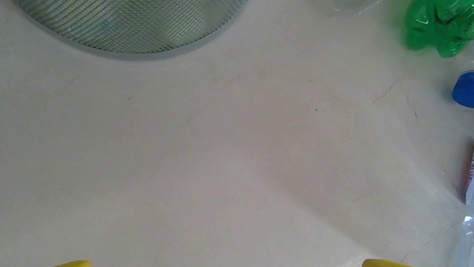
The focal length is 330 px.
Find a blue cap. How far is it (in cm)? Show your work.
Location: (471, 87)
Endpoints: (471, 71), (471, 107)
Size in pixels = 107 - 71 = 36 px
Actual size ≈ 3.1 cm
Depth = focal length * actual size / size in pixels = 330 * 3.1 / 36 = 28.4 cm
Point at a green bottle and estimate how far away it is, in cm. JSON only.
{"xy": [448, 14], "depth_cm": 26.1}
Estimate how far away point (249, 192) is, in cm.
25.5
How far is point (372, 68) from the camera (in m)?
0.295
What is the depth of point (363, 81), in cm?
29.1
